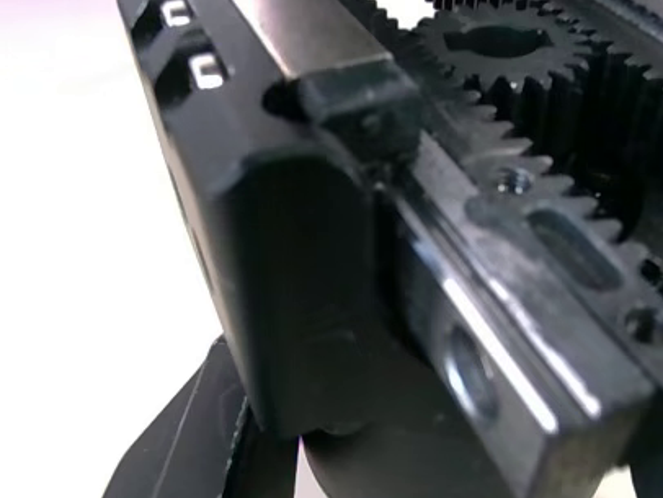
In this image, the depth of the spot at column 338, row 417 is roughly 2.5 inches.
Taking depth into account, the spot at column 614, row 88 and the spot at column 338, row 417 are 1.7 inches apart.
Measured point to point, the spot at column 284, row 364 and the spot at column 567, row 71 are 1.5 inches apart.
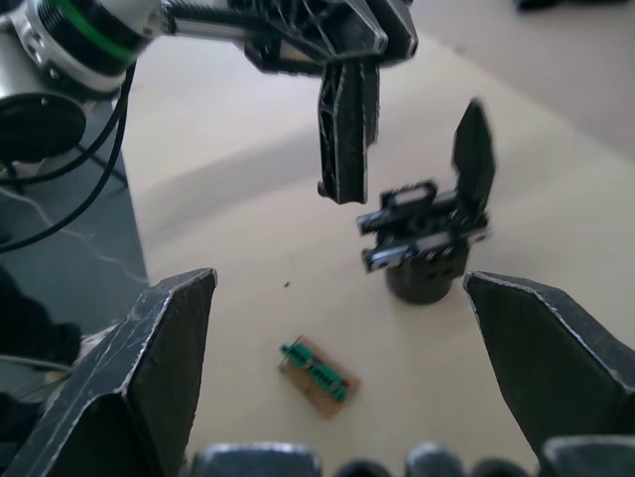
In this image, the depth of the spot at column 11, row 168 is roughly 10.7 inches.
Taking depth into account, the spot at column 175, row 26 and the spot at column 150, row 301 are 5.2 inches apart.
Measured point to point, the spot at column 162, row 264 and the spot at column 11, row 168 are 5.0 inches apart.
